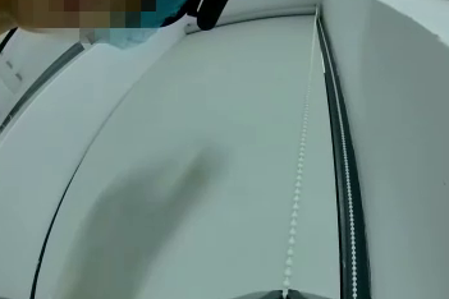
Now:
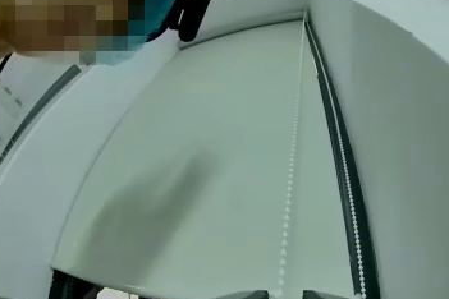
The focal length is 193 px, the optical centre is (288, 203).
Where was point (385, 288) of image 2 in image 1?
[376, 294]
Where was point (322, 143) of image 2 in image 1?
[324, 142]
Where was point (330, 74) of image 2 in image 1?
[338, 72]
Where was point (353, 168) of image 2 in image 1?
[354, 170]
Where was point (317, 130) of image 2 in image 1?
[320, 128]
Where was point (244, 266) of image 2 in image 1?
[234, 263]
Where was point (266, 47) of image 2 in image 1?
[274, 40]
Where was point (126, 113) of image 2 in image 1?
[126, 96]
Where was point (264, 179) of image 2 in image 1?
[261, 174]
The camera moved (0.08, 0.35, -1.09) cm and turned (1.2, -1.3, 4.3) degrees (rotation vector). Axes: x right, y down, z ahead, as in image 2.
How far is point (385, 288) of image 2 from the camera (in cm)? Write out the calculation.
In image 1: (376, 294)
Lens distortion: too large to triangulate
Depth ≈ 20.3 cm
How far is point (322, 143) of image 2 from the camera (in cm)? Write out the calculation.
In image 1: (324, 142)
Lens distortion: small
With the camera's turn undone = (324, 142) rotated by (-1.2, 1.3, -4.3) degrees = (324, 143)
Shift in x = 324 - 322 = 2 px, too small to triangulate
Depth ≈ 34.1 cm
